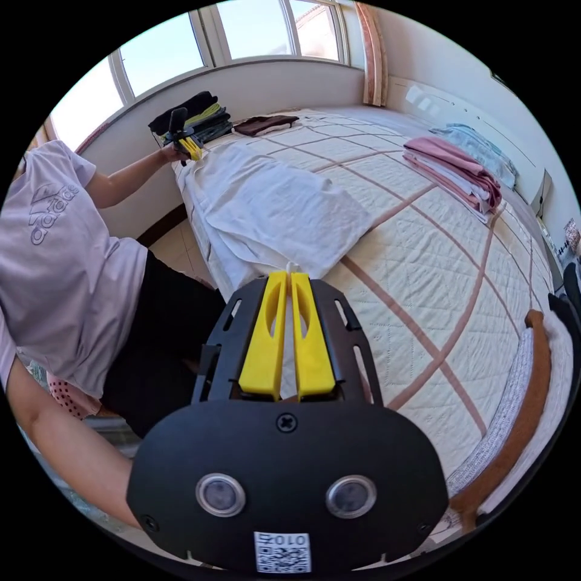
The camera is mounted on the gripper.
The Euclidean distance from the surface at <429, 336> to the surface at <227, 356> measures 19.9 cm.
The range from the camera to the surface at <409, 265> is 18.5 cm.
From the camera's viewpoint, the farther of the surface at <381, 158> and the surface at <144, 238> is the surface at <144, 238>.
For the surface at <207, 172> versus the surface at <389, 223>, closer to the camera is the surface at <389, 223>.
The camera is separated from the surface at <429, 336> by 14.8 cm.
